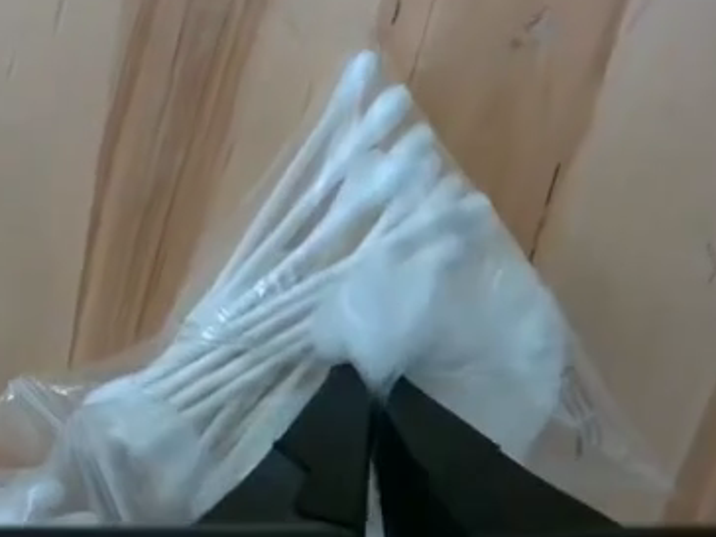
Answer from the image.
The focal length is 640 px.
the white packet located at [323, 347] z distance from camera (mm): 108
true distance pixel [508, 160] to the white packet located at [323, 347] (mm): 47
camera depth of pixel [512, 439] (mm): 118
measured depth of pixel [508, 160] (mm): 116
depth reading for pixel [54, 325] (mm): 114
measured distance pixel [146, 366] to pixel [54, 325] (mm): 19
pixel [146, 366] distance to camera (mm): 114
